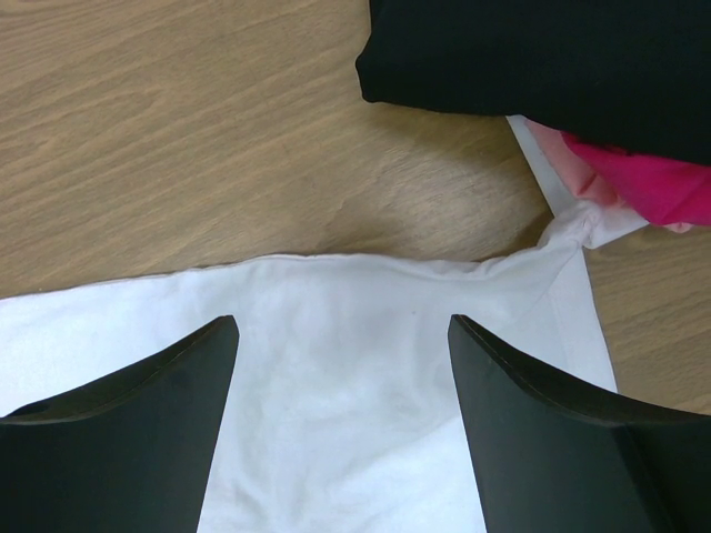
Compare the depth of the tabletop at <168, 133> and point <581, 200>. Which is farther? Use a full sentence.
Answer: Of the pair the tabletop at <168, 133> and point <581, 200>, the one farther out is the tabletop at <168, 133>.
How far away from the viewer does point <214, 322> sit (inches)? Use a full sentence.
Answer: The estimated depth of point <214, 322> from the camera is 5.4 inches.
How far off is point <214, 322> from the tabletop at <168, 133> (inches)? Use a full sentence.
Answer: Going straight from the tabletop at <168, 133> to point <214, 322> covers 5.3 inches.
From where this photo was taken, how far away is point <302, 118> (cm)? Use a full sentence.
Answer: Point <302, 118> lies at roughly 22.2 centimetres from the camera.
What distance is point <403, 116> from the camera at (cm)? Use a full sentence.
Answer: From where the picture was taken, point <403, 116> is about 22.0 centimetres away.
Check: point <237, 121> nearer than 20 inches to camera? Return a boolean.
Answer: true
